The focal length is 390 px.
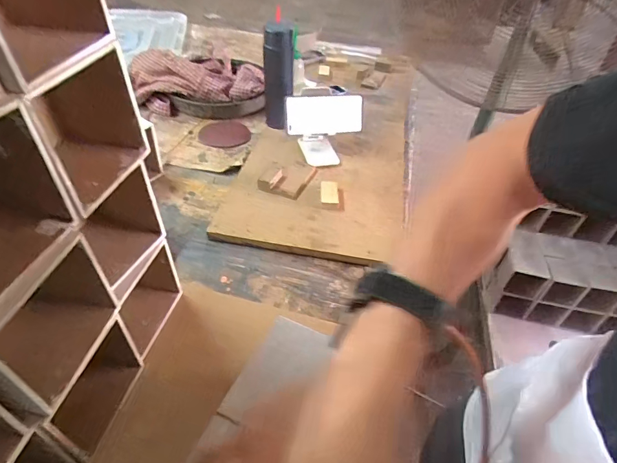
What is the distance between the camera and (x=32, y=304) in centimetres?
39.5

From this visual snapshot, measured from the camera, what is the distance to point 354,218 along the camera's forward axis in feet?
2.243

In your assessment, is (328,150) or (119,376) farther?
(328,150)

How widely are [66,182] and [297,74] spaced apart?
0.750 metres

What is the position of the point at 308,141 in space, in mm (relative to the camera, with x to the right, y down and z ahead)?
(-1, -190, 816)

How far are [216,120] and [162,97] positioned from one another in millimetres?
143

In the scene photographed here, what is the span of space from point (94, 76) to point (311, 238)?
389mm

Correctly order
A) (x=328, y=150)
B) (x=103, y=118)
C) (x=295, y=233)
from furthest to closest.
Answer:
(x=328, y=150) → (x=295, y=233) → (x=103, y=118)

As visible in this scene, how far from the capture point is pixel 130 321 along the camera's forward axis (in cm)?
50.9

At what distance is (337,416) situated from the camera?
217 millimetres

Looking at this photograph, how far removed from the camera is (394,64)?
1140mm

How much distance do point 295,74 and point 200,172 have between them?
36.3 cm

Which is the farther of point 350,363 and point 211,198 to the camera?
point 211,198

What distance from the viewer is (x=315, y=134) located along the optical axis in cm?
80.3

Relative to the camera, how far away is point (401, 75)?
1163 millimetres

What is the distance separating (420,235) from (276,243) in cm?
25.8

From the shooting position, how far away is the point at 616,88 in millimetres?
226

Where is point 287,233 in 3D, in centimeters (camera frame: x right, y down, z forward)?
(-3.5, 0.3, 64.9)

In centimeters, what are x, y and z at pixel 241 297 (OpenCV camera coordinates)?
(-9.7, 9.6, 56.1)

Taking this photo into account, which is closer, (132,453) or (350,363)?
(350,363)

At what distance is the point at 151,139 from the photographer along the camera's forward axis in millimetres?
719

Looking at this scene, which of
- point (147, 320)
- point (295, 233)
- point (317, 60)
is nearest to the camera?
point (147, 320)

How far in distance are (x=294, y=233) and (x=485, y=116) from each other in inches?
21.00
